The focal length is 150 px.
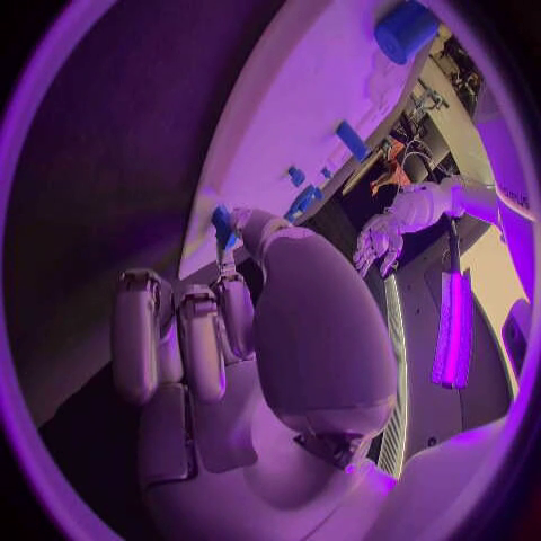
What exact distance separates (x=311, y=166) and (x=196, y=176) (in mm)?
159

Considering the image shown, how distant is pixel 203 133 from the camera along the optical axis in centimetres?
6.7

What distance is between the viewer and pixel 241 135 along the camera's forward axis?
0.225 feet

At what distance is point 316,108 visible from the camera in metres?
0.08

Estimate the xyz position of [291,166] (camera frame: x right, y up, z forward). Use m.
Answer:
(0.024, 0.080, 0.132)

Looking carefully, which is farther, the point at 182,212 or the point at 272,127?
the point at 182,212

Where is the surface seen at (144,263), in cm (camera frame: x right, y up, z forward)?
(-10.2, 0.5, 10.4)

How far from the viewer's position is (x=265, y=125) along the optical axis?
6.9 centimetres

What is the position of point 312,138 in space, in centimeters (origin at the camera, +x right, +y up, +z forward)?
(4.2, 9.5, 11.3)

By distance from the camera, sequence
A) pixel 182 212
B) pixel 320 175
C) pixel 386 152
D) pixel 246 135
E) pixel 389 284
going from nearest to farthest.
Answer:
pixel 246 135, pixel 182 212, pixel 320 175, pixel 386 152, pixel 389 284

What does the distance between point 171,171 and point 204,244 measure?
0.281 feet

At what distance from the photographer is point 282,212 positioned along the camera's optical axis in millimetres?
266

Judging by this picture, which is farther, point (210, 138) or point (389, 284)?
point (389, 284)

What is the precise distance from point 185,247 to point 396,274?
328.4 cm

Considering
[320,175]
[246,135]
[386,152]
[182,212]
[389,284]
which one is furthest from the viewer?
[389,284]

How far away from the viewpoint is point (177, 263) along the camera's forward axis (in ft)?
0.48

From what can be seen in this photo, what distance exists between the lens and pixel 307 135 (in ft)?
0.34

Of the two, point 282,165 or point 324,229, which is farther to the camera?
point 324,229

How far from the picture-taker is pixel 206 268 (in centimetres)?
21.6

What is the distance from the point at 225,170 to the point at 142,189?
4.9 centimetres

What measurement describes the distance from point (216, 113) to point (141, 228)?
0.07m

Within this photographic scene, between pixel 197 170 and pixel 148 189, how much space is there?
33 millimetres

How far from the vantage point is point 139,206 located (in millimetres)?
68
